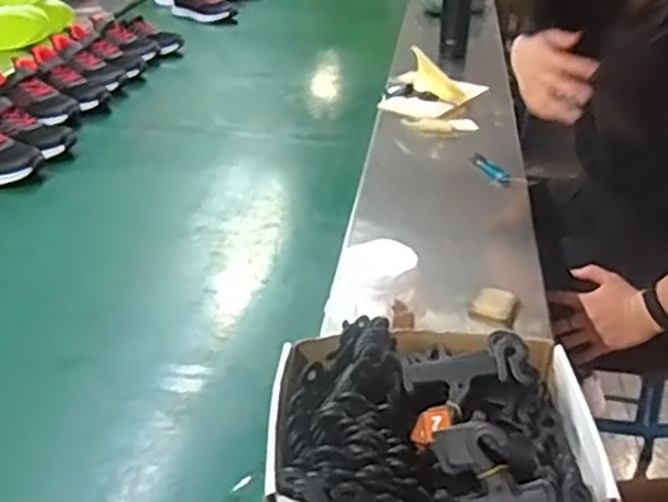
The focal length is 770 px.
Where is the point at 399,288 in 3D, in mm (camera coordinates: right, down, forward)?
(62, 36, 726)

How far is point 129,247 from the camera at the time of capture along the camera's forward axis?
1.042 meters

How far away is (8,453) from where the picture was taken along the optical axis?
0.707 meters

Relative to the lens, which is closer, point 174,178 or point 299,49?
point 174,178

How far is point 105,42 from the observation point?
1664 mm

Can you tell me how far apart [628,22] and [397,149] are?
1.410ft

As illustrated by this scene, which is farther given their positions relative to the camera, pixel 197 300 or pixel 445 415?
pixel 197 300

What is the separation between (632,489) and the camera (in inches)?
41.12

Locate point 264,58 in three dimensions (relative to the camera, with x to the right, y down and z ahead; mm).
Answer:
(-163, -448, 1804)

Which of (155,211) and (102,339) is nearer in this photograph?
(102,339)

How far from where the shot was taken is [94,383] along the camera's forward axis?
0.795m

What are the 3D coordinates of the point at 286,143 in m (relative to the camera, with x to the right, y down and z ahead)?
(-0.085, -0.189, 1.361)

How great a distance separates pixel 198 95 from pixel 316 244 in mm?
764

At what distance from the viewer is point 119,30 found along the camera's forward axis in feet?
5.702

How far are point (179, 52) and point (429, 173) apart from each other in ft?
3.009

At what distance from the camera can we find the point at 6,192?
1.168 m

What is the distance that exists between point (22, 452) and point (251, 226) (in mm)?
455

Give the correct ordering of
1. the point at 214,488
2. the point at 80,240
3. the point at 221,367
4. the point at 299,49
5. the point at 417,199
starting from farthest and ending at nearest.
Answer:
the point at 299,49 → the point at 417,199 → the point at 80,240 → the point at 221,367 → the point at 214,488

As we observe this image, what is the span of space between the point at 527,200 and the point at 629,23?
0.297 meters

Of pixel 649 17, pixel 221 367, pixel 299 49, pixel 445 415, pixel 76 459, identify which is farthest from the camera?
pixel 299 49

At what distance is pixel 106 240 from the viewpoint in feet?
3.460

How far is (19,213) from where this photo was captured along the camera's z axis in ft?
3.649

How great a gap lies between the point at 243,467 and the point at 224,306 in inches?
10.70
